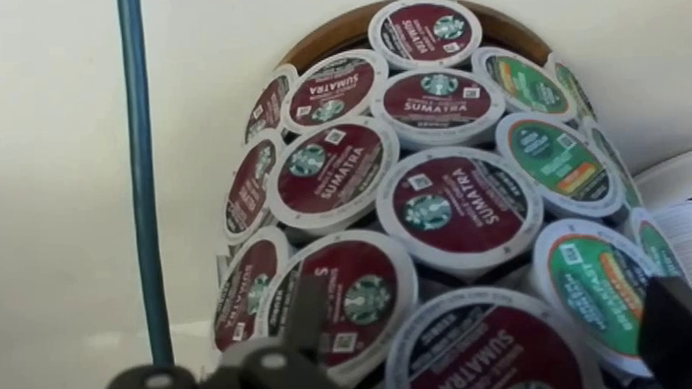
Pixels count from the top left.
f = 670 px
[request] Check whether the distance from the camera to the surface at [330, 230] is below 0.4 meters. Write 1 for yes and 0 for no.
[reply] 1
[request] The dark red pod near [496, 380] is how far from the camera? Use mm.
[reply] Looks like 157 millimeters.
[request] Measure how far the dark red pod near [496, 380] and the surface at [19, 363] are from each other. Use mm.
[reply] Just about 466 millimeters.
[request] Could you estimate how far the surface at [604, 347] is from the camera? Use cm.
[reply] It's about 16.8 centimeters away.
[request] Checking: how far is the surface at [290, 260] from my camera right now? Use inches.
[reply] 8.1 inches or so.
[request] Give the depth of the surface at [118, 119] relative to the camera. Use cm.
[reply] 38.9 centimeters.
